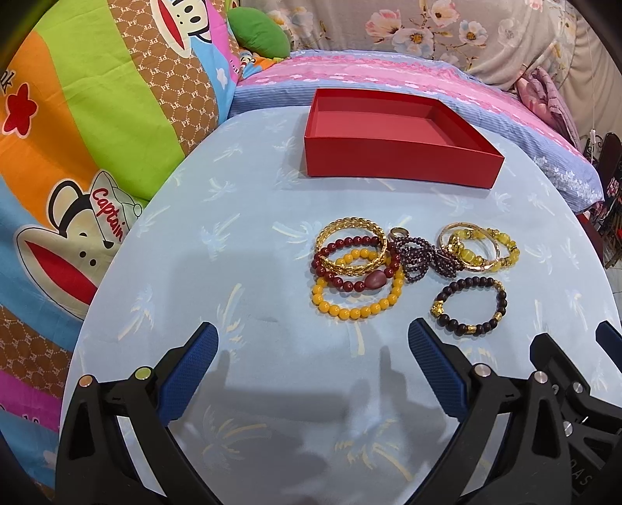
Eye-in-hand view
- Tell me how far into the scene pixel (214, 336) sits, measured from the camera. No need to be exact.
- 0.11 m
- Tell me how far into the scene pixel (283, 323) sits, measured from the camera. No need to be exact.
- 0.16 m
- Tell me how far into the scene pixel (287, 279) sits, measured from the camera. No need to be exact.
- 0.18 m
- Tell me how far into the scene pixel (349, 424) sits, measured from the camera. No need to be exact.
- 0.11 m
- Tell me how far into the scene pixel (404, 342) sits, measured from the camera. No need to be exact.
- 0.14 m
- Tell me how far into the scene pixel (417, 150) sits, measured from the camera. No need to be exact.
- 0.22 m
